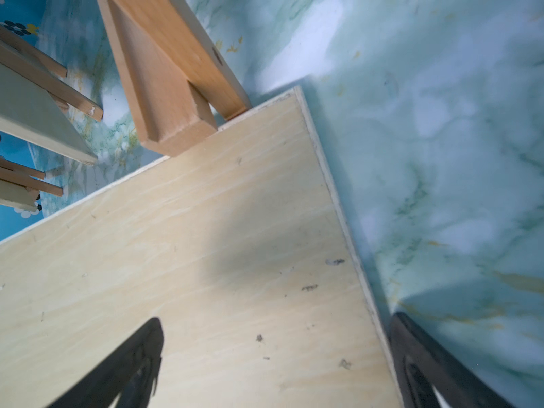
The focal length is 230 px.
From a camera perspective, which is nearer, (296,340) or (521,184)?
(521,184)

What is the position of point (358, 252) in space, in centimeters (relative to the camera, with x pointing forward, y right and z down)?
(9.8, 3.7, 1.9)

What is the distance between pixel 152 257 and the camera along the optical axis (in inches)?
5.51

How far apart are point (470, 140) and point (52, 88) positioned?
34.1 cm

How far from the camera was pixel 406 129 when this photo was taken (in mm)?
90

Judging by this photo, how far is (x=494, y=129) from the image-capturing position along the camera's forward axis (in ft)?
0.25

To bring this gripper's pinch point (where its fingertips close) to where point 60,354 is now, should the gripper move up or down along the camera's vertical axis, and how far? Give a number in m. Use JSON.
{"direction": "down", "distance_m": 0.059}

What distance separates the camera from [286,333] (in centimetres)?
10.8

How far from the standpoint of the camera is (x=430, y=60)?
8.4cm

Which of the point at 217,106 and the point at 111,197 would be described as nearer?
the point at 217,106

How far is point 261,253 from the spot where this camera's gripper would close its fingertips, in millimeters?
31

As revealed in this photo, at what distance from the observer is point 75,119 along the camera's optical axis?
1.002 ft

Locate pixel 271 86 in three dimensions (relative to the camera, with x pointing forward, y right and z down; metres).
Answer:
(0.123, 0.000, -0.060)

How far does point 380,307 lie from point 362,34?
4.27 inches

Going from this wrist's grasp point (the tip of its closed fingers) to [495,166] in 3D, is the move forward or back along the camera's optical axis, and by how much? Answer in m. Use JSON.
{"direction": "back", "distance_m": 0.020}

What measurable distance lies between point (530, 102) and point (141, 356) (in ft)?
0.51

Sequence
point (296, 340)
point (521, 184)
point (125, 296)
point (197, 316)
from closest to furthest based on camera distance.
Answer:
1. point (521, 184)
2. point (296, 340)
3. point (197, 316)
4. point (125, 296)

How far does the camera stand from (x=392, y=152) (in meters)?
0.09

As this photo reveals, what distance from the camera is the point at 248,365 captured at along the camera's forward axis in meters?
0.12

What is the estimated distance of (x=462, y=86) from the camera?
7.9cm

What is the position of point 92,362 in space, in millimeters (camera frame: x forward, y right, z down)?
(159, -125, 103)

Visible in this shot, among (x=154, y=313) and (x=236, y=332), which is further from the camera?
(x=154, y=313)

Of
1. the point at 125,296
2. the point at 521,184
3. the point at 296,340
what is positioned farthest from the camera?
the point at 125,296

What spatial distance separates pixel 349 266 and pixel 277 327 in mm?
44

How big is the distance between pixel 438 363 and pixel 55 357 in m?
0.25

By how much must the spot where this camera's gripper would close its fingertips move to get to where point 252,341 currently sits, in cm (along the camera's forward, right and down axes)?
(1.9, -0.9, 1.5)
